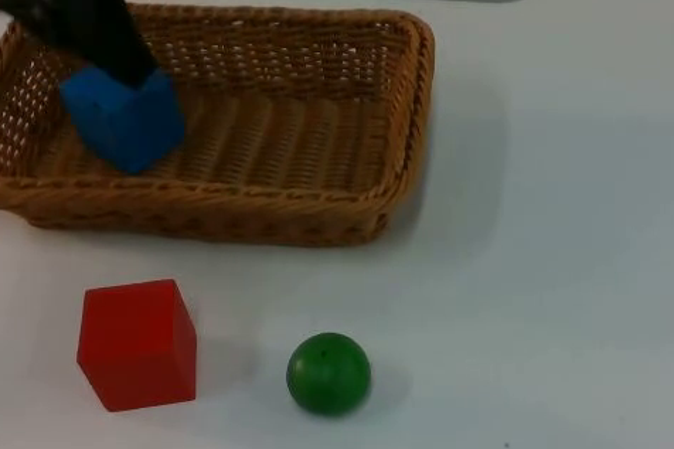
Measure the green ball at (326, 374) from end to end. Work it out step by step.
True span ≈ 4.3 cm
Opposite edges: (286, 374), (370, 374)
Span in pixels = 370 − 286 = 84 px
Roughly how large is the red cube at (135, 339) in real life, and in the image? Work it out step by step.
True span ≈ 6.6 cm
Opposite edges: (129, 286), (144, 406)
Span in pixels = √((144 − 129)² + (406 − 286)²) = 121 px
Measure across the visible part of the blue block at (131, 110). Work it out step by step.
True span ≈ 7.0 cm
Opposite edges: (81, 135), (174, 89)
Span in pixels = √((174 − 81)² + (135 − 89)²) = 104 px
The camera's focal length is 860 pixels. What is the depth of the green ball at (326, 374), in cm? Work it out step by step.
Depth = focal length × true span ÷ span in pixels = 860 × 4.3 ÷ 84 = 44.0 cm
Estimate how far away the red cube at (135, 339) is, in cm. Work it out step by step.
Depth = focal length × true span ÷ span in pixels = 860 × 6.6 ÷ 121 = 46.9 cm
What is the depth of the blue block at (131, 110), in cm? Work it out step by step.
Depth = focal length × true span ÷ span in pixels = 860 × 7.0 ÷ 104 = 57.9 cm
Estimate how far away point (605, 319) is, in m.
0.49
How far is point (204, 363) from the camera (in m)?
0.49
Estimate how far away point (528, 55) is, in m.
0.66
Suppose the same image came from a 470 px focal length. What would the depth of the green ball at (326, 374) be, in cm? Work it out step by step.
Depth = focal length × true span ÷ span in pixels = 470 × 4.3 ÷ 84 = 24.1 cm
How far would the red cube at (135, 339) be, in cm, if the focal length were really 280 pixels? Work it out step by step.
Depth = focal length × true span ÷ span in pixels = 280 × 6.6 ÷ 121 = 15.3 cm
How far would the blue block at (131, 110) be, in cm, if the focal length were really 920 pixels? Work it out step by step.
Depth = focal length × true span ÷ span in pixels = 920 × 7.0 ÷ 104 = 61.9 cm
